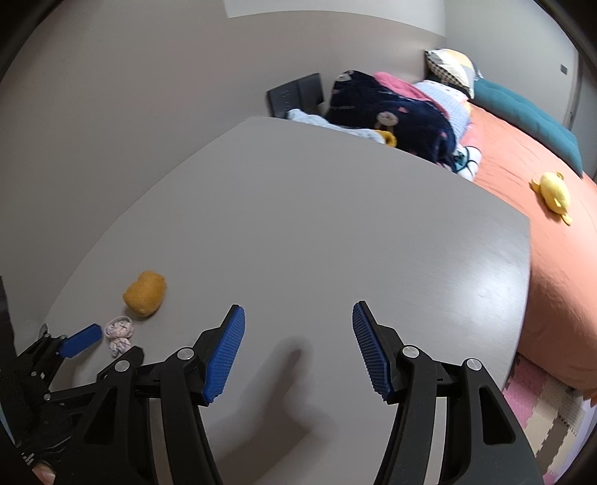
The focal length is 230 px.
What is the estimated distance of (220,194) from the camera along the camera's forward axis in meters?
0.262

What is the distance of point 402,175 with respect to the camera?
0.779ft

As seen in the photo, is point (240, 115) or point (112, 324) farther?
point (240, 115)

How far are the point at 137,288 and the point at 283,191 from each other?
179 millimetres

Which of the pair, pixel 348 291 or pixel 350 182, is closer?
pixel 348 291

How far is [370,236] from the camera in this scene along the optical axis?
19.8 cm

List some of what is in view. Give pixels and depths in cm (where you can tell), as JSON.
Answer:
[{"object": "orange cover", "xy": [552, 239]}, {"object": "yellow cloth", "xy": [144, 293], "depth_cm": 16.6}, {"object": "yellow plush toy", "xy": [554, 194]}, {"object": "hair tie", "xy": [118, 333]}]

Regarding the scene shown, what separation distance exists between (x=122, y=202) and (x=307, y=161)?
0.291 m

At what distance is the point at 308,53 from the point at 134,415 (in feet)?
2.044

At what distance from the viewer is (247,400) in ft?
0.442

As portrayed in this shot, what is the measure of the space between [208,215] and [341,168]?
16.3 centimetres

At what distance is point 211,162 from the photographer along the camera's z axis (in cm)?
31.2

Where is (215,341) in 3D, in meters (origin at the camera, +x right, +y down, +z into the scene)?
(-0.035, 0.037, 0.085)

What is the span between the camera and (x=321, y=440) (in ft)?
0.371

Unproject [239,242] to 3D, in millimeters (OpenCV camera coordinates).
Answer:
(-57, -8, 215)

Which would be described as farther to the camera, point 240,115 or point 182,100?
point 240,115

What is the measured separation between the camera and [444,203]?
20.7 centimetres

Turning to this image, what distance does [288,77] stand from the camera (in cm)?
39.7
